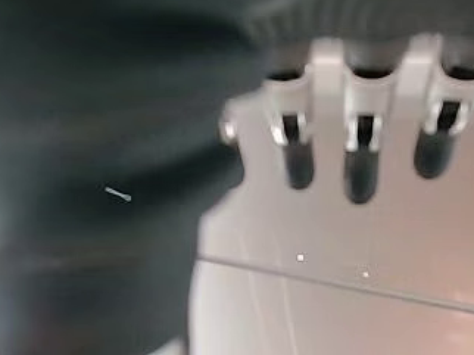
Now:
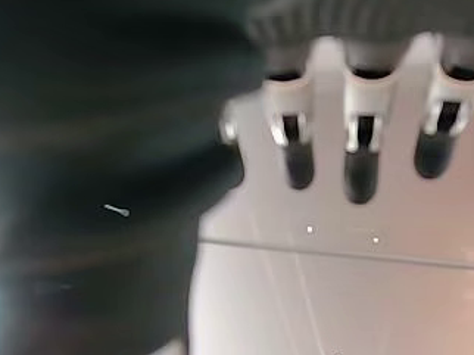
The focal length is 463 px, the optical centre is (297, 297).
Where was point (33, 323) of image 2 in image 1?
on the gripper
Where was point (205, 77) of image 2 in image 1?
on the gripper
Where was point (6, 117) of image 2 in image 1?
on the gripper
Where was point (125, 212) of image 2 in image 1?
on the gripper
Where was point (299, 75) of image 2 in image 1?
on the gripper
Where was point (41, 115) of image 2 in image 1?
on the gripper
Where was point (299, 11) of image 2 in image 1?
on the gripper
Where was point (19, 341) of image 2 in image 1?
on the gripper
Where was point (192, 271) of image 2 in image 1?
on the gripper
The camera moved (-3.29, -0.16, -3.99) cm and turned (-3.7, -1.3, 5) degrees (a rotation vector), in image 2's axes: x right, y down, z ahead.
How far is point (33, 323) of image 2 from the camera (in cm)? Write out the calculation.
Same point in image 1: it moves with the camera, so can't triangulate
Estimated depth ≈ 5.9 cm
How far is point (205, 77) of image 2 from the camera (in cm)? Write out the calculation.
Same point in image 1: it moves with the camera, so can't triangulate
Estimated depth ≈ 5.2 cm
